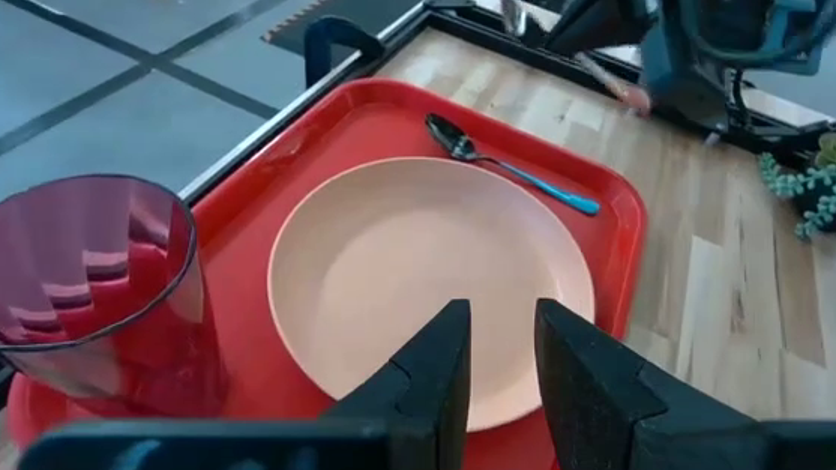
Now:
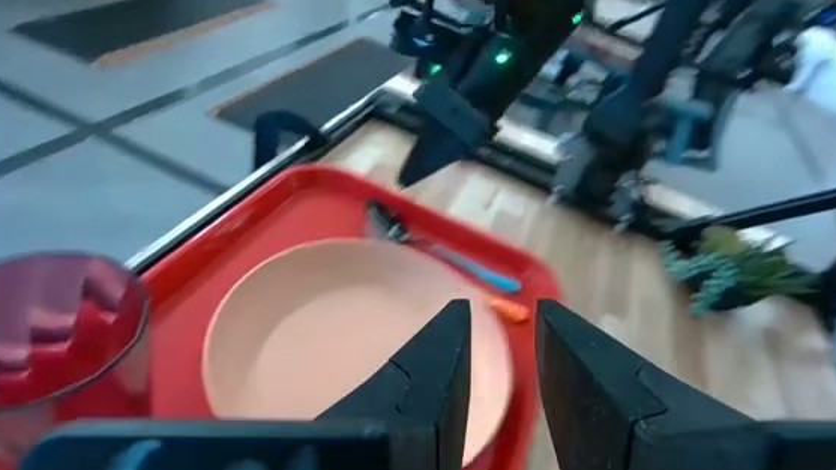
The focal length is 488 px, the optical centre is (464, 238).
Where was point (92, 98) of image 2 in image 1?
[149, 29]
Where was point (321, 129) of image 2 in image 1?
[377, 37]
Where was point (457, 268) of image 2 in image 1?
[529, 187]
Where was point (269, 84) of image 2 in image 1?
[318, 4]
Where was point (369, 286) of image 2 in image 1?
[436, 208]
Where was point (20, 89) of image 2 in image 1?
[84, 24]
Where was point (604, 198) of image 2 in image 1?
[692, 107]
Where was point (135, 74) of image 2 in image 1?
[187, 2]
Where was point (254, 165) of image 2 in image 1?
[306, 84]
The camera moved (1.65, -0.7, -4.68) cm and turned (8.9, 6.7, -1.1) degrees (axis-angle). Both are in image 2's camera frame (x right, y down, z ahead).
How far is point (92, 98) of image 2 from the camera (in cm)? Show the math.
Same point in image 1: (149, 29)
Lens distortion: small
Corrected for the turn = (149, 29) rotated by (-8.9, -6.7, 1.1) degrees = (86, 94)
Parallax in x = 86 − 92 = -6 px, too small to triangulate
Depth by eye ≈ 204.9 cm
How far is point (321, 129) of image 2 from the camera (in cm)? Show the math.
Same point in image 1: (377, 37)
Lens distortion: small
Corrected for the turn = (377, 37) rotated by (-8.9, -6.7, 1.1) degrees = (326, 115)
Parallax in y = 115 − 129 = -14 px
Pixels from centre = 115 − 238 = -123 px
Depth = (focal length × move down − pixels from centre × move ahead) / parallax = (488 × (-0.7) − (-123) × (-4.68)) / (-14) = (-341.6 − 575.64) / (-14) = -917.24 / (-14) = 65.5 cm
